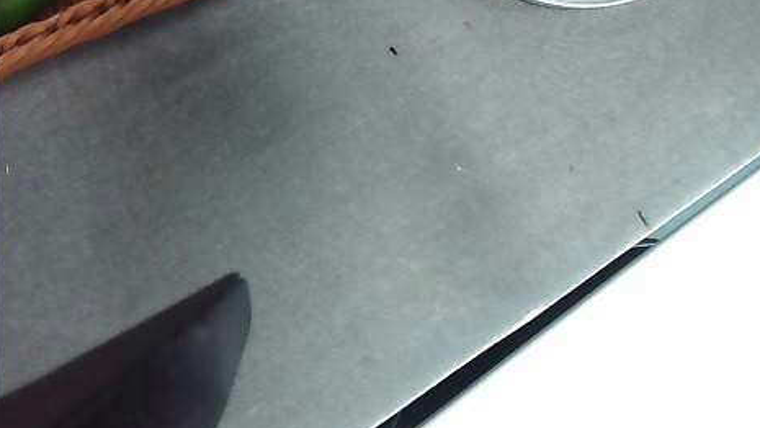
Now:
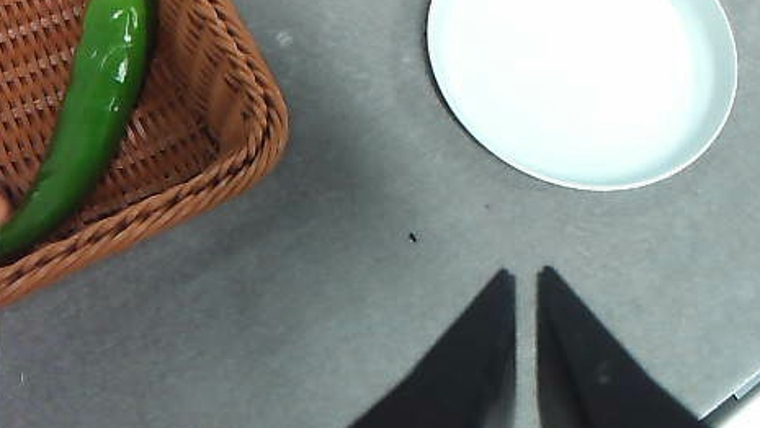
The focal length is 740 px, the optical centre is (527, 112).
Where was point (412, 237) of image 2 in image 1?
[393, 50]
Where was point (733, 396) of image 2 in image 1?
[700, 199]
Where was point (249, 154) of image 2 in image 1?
out of view
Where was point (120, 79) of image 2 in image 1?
out of view
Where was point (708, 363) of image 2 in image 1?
[677, 170]
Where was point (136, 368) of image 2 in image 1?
[122, 163]
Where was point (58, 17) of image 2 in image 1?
out of view
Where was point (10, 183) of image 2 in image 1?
out of view
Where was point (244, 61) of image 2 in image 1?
out of view
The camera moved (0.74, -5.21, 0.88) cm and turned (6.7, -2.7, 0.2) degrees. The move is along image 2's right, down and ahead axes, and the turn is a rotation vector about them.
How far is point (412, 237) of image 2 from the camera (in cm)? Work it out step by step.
In image 1: (393, 50)
Lens distortion: small
Corrected for the turn = (393, 50) rotated by (-6.7, 2.7, -0.2) degrees = (429, 137)
Disparity in y = 137 − 237 = -100 px
Pixels from centre = 137 − 112 = 25 px
Depth = (focal length × move down − pixels from centre × move ahead) / disparity = (740 × (-5.21) − 25 × 0.88) / (-100) = (-3855.4 − 22) / (-100) = -3877.4 / (-100) = 38.8 cm
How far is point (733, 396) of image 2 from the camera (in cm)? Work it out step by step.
In image 1: (700, 199)
Lens distortion: small
Corrected for the turn = (700, 199) rotated by (-6.7, 2.7, -0.2) degrees = (742, 289)
Disparity in y = 289 − 396 = -107 px
Pixels from centre = 289 − 112 = 177 px
Depth = (focal length × move down − pixels from centre × move ahead) / disparity = (740 × (-5.21) − 177 × 0.88) / (-107) = (-3855.4 − 155.76) / (-107) = -4011.16 / (-107) = 37.5 cm
